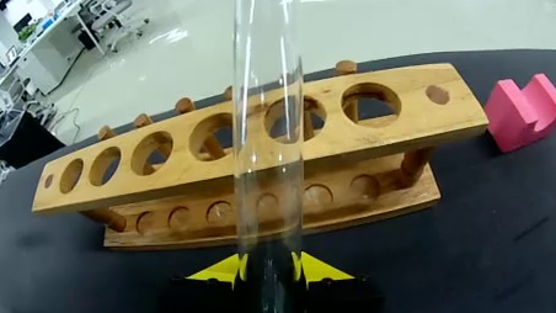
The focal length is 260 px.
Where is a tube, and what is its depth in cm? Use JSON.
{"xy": [267, 68], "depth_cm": 7.7}
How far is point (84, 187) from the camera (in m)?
0.099
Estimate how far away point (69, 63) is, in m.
2.560
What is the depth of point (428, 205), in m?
0.138
